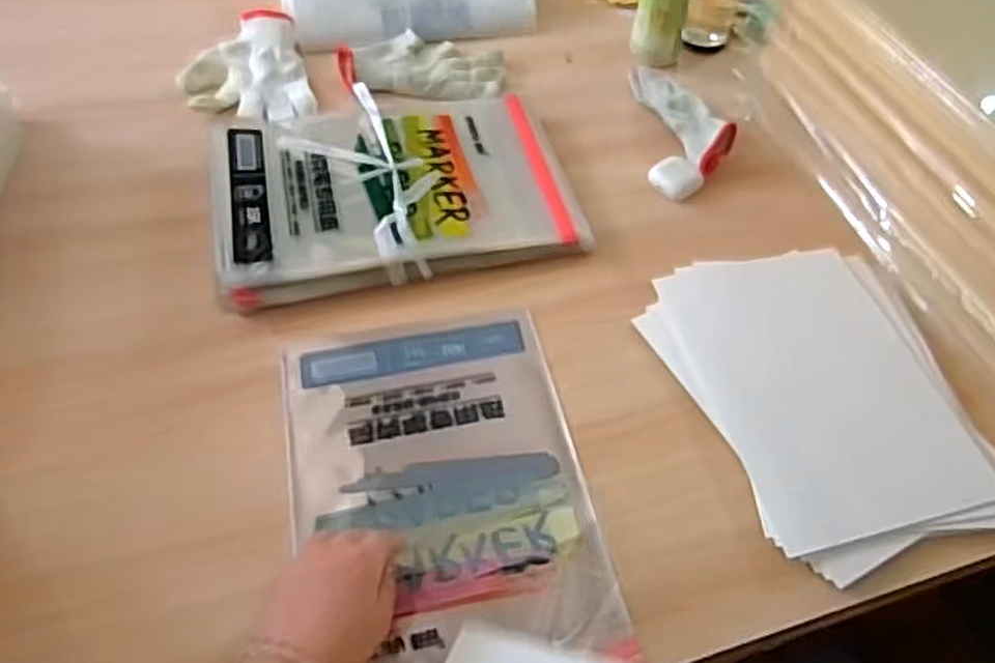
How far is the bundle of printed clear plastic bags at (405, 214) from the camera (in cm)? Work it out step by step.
Edges: (211, 223), (559, 164)
Physical size ≈ 34.2 cm
Size in pixels = sqrt((559 - 211)^2 + (223 - 164)^2) = 353 px
Focal length ≈ 800 px
Depth = focal length * physical size / size in pixels = 800 * 34.2 / 353 = 77.5 cm
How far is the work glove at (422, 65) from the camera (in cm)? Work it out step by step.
Edges: (337, 54), (506, 76)
Physical size ≈ 19.8 cm
Size in pixels = sqrt((506 - 337)^2 + (76 - 54)^2) = 170 px
Depth = focal length * physical size / size in pixels = 800 * 19.8 / 170 = 93.2 cm
